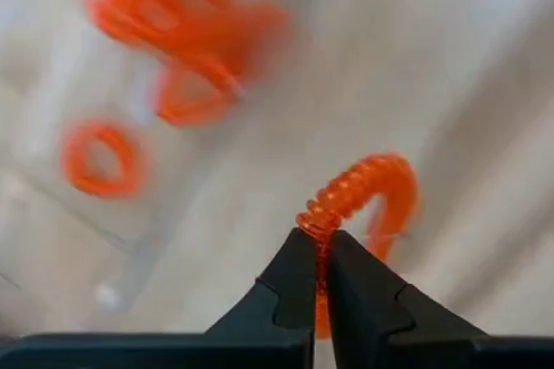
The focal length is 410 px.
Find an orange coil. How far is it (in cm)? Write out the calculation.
Location: (97, 131)
Edges: (103, 121), (103, 196)
Apparent size = 196 - 121 = 75 px
Real size ≈ 5.0 cm
Distance = focal length * real size / apparent size = 410 * 5.0 / 75 = 27.3 cm
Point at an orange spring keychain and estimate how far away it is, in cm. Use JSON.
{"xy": [167, 9], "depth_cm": 22.7}
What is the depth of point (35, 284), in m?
0.312
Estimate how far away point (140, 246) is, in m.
0.281
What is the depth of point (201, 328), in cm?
28.9
